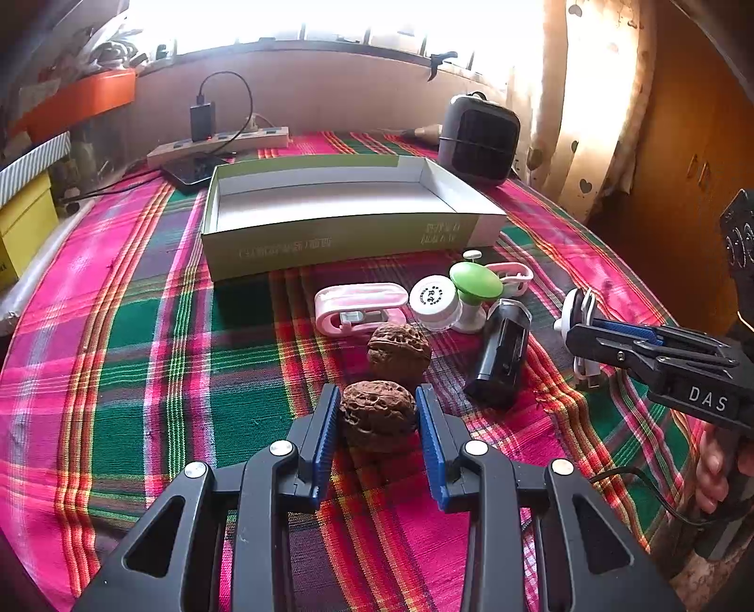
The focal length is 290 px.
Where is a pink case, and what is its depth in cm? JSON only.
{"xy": [378, 300], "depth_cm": 14.6}
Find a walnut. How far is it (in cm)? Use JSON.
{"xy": [378, 411], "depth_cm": 10.1}
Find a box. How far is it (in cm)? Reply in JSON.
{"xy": [291, 211], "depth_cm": 23.8}
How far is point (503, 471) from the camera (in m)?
0.065
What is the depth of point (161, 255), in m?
0.179
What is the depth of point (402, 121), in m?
0.570
